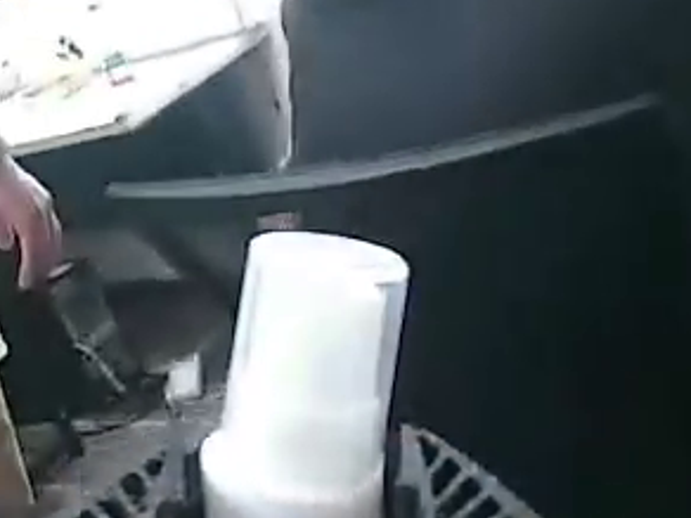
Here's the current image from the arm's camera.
depth at point column 235, row 143	2.24 m
estimated depth of point column 254, row 377	0.13 m
range to point column 214, row 41	2.28 m
point column 242, row 55 distance to camera	2.21 m
distance between point column 254, row 377 and point column 235, row 143	2.14 m
